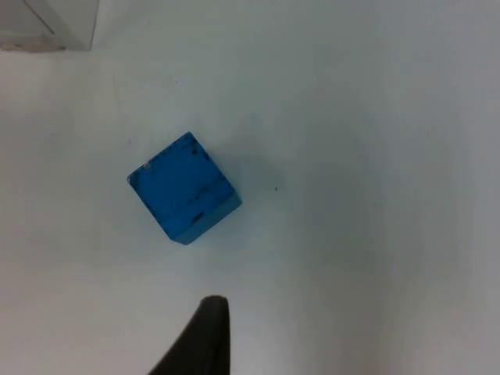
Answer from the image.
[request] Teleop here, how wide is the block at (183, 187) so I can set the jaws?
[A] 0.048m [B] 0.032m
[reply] [A] 0.048m
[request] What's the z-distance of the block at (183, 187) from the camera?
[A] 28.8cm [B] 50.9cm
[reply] [A] 28.8cm
